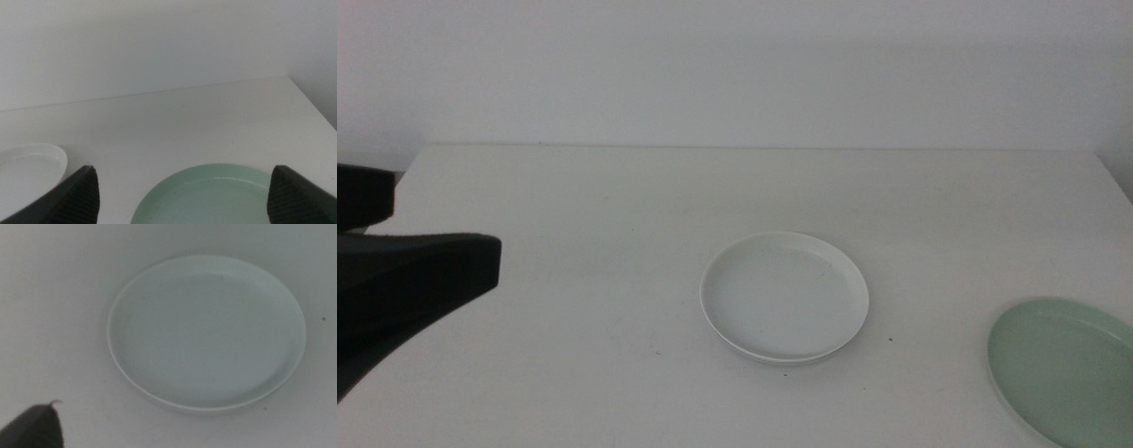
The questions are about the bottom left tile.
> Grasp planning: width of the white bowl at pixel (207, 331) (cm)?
The real width of the white bowl at pixel (207, 331) is roughly 18.8 centimetres.
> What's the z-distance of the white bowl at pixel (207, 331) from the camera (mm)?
In this image, the depth of the white bowl at pixel (207, 331) is roughly 567 millimetres.
